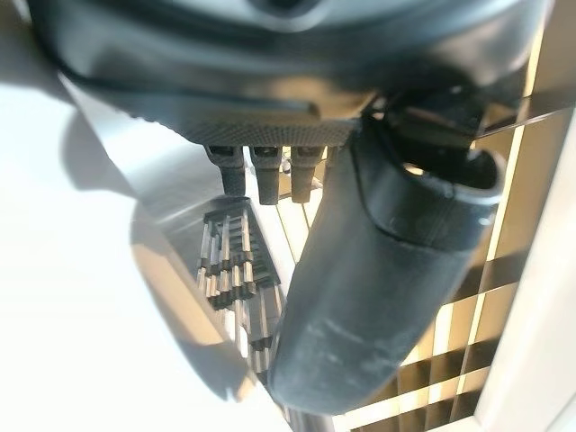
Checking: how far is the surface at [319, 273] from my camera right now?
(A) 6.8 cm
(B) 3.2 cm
(A) 6.8 cm

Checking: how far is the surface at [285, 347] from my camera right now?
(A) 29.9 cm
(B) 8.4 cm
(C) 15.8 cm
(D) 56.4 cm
(B) 8.4 cm

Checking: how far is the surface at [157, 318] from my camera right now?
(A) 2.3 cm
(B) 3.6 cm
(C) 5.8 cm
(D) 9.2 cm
(D) 9.2 cm

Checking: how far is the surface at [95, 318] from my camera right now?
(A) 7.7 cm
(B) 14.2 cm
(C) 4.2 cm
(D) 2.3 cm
(A) 7.7 cm

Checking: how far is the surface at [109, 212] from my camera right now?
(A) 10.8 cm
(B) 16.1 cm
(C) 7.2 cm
(C) 7.2 cm

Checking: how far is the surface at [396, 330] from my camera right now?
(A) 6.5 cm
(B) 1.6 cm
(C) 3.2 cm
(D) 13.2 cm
(A) 6.5 cm

